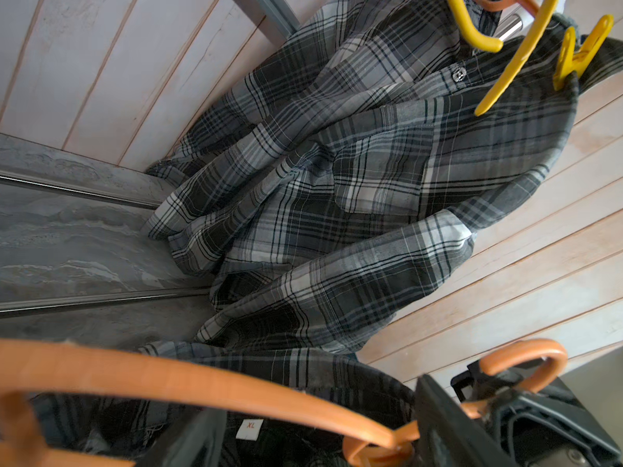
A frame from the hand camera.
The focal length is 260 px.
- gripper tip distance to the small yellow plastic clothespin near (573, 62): 288 mm
